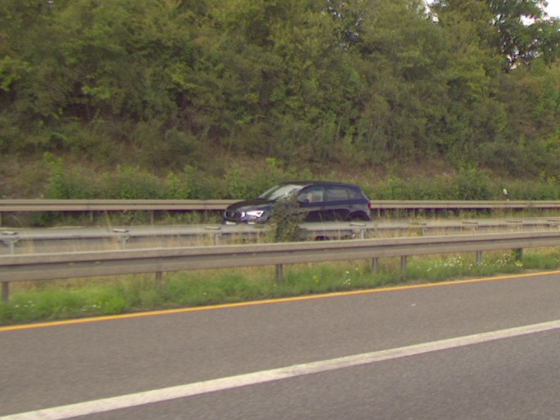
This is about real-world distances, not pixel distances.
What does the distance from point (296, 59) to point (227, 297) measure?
77.7 ft

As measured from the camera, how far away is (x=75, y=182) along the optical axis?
23938mm

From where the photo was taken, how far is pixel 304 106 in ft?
110

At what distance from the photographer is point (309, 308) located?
394 inches

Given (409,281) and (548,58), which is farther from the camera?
(548,58)

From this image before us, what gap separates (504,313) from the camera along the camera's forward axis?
9270mm

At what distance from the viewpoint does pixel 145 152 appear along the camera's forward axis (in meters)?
27.5

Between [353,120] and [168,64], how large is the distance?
9720mm

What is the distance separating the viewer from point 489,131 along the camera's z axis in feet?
131

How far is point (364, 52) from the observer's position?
43177 mm

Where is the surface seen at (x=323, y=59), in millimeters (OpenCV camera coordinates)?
(1979, -6502, 34344)

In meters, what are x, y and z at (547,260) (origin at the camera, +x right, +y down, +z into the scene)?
(5.50, 1.01, 15.35)

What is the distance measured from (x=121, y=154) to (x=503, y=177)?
20785 mm

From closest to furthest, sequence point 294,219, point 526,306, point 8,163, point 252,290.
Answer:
point 526,306 → point 252,290 → point 294,219 → point 8,163

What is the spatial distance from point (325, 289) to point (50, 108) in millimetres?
16722

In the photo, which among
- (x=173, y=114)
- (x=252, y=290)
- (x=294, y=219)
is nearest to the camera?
(x=252, y=290)

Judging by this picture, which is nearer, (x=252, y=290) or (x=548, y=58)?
(x=252, y=290)

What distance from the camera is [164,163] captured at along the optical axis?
1105 inches

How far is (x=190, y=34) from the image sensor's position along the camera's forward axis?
3143cm

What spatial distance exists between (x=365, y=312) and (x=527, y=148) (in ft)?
111

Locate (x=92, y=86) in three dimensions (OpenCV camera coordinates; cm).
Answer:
(-624, -398, 2636)

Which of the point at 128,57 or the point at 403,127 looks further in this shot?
the point at 403,127

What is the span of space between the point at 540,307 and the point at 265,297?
381cm
